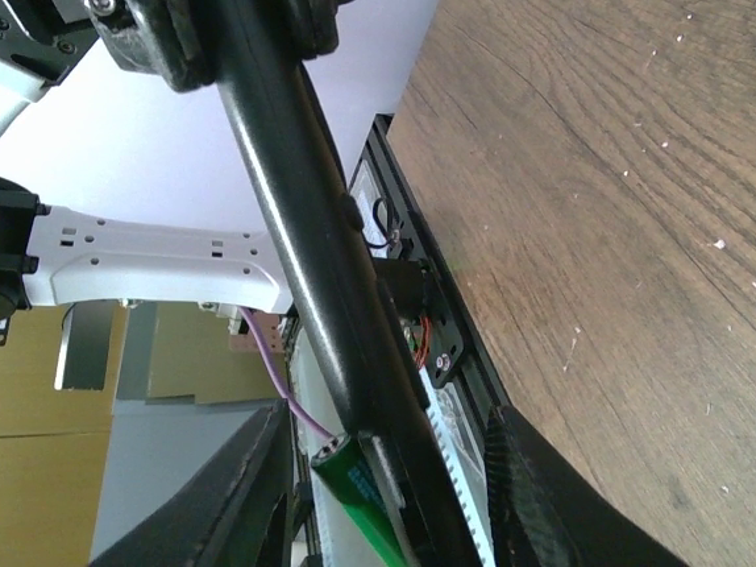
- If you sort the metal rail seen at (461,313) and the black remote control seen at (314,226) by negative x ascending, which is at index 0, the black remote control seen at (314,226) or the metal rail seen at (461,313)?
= the metal rail
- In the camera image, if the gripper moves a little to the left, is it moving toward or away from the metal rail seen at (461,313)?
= away from
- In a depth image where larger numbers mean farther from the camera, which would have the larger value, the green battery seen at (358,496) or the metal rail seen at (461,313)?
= the metal rail
